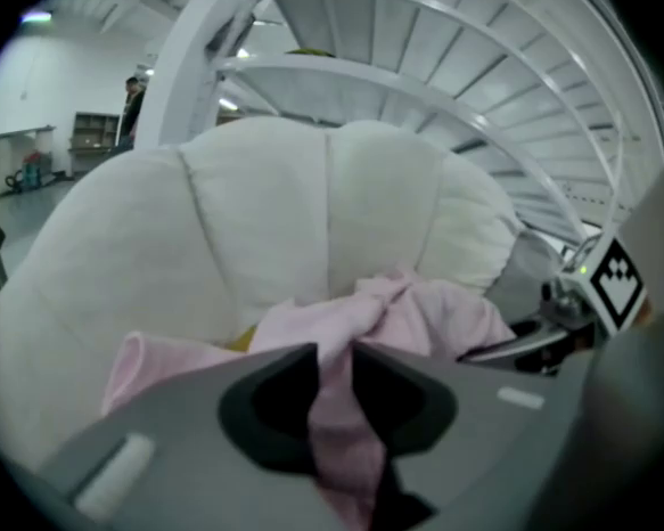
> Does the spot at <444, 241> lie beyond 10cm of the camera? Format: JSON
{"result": true}
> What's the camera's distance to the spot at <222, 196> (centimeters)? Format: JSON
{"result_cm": 18.6}
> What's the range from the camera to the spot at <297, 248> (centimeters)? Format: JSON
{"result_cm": 23.5}
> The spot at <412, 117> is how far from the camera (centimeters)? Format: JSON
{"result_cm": 46.7}
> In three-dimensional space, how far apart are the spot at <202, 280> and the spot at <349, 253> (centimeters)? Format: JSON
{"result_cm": 20.2}
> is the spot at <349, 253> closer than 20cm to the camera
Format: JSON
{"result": false}
